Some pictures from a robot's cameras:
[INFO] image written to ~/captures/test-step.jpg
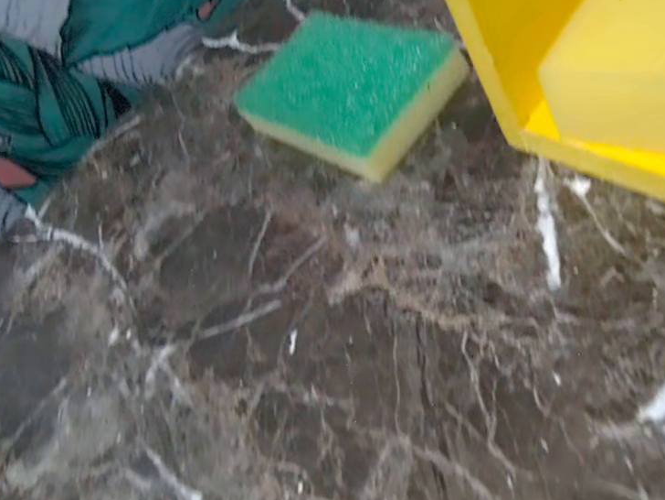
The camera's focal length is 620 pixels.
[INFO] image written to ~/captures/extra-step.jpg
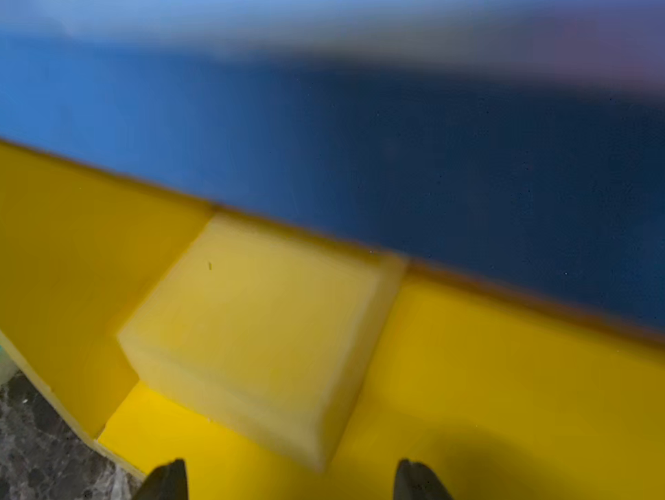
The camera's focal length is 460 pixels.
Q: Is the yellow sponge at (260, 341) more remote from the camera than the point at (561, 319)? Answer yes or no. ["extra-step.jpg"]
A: no
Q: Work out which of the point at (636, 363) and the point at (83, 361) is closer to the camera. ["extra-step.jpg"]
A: the point at (83, 361)
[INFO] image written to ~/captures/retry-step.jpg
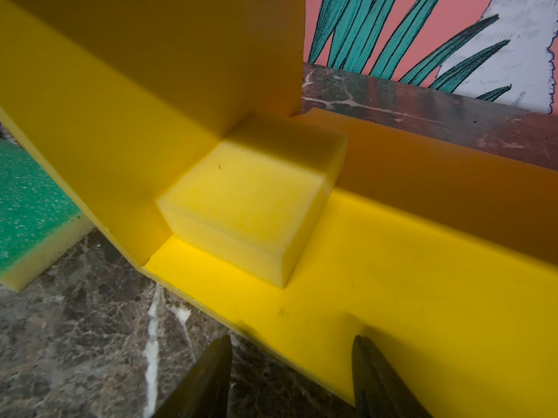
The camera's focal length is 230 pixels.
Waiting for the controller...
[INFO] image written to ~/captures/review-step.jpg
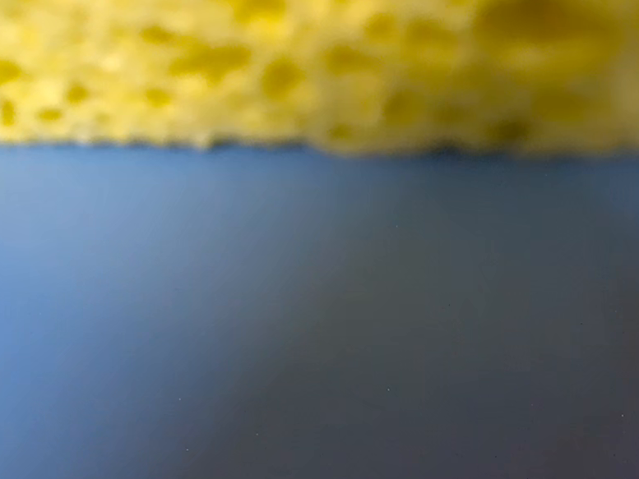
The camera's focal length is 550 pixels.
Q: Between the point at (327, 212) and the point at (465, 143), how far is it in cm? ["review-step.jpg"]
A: 1.8 cm
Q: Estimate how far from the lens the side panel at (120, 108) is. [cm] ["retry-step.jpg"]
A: 9.4 cm
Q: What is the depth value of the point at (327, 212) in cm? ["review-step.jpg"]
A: 7.2 cm
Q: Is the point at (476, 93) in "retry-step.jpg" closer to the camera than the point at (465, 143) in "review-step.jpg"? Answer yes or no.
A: no
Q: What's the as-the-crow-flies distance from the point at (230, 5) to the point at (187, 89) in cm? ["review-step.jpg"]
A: 1.3 cm
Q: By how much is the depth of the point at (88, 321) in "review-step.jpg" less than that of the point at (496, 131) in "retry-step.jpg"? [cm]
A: 16.4 cm
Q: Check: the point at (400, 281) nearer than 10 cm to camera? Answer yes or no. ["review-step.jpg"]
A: yes
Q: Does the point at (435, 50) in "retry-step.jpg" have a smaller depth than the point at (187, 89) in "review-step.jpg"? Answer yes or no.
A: no
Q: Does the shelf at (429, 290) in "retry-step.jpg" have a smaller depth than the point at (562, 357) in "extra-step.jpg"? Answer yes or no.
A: yes
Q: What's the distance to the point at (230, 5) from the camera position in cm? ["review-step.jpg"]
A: 6.6 cm
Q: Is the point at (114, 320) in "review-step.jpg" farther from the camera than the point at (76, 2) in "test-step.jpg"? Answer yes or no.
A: no
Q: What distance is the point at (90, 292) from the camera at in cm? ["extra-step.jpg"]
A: 13.1 cm
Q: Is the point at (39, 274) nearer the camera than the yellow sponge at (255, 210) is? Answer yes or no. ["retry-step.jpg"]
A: no
